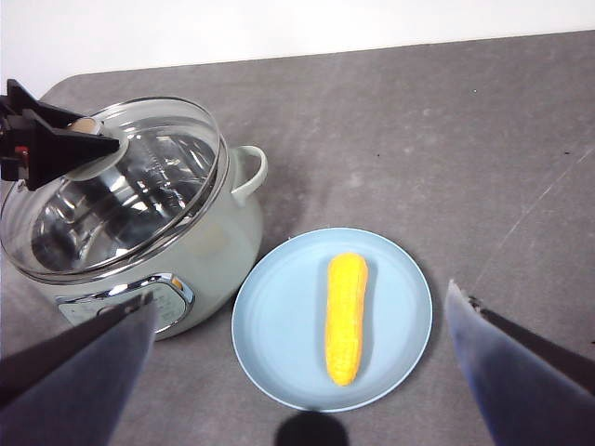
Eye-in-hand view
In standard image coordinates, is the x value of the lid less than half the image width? yes
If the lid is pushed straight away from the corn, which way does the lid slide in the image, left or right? left
